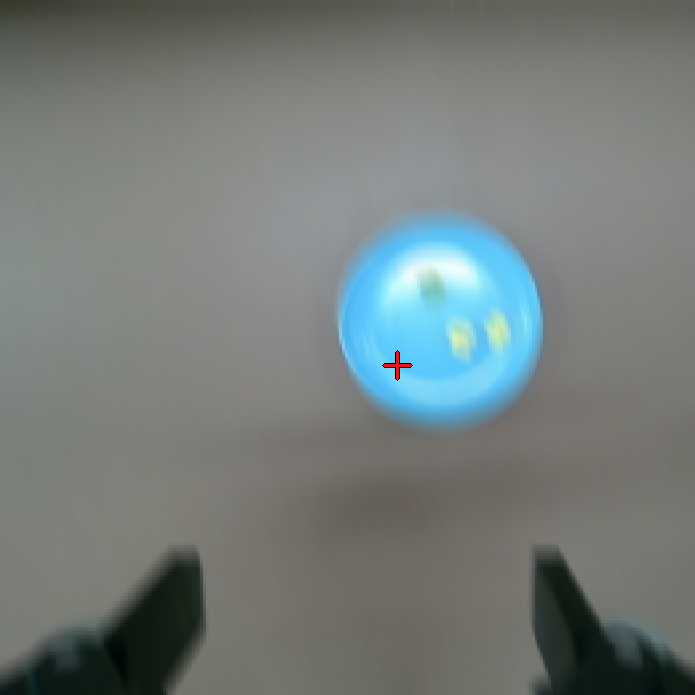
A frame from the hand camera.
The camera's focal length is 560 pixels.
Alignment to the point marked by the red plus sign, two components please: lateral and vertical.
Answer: 0.3 cm to the right; 1.5 cm up
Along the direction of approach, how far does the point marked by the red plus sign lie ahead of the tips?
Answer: approximately 40.6 cm
